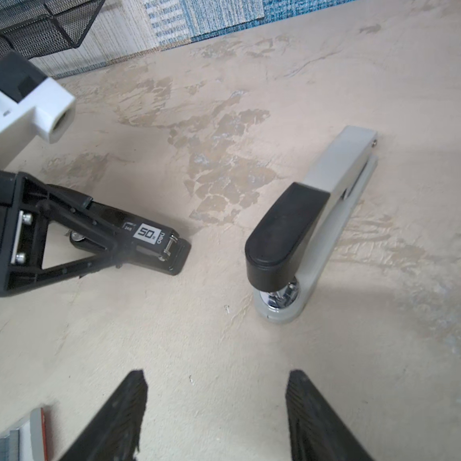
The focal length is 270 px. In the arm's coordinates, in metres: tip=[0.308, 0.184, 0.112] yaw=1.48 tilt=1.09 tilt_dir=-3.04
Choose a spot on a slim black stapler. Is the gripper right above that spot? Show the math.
Slim black stapler: pixel (156, 244)
Going straight down, the gripper lands at: (265, 406)
Error right in the picture ≈ -0.069 m
Error up in the picture ≈ 0.105 m
Picture right, in the arm's axes = (cos(yaw), sin(yaw)) = (cos(1.48), sin(1.48)) = (0.091, 0.996)
Picture up, in the arm's axes = (-sin(yaw), cos(yaw)) = (-0.996, 0.091)
Move = error right · picture right + error up · picture up = -0.069 · (0.091, 0.996) + 0.105 · (-0.996, 0.091) = (-0.111, -0.059) m
Target = tip + move = (0.308, 0.184) + (-0.111, -0.059) = (0.197, 0.125) m
Length of the move = √((-0.111)² + (-0.059)²) = 0.126 m
Lined up (within 0.02 m)? 0.126 ≥ 0.02, so no
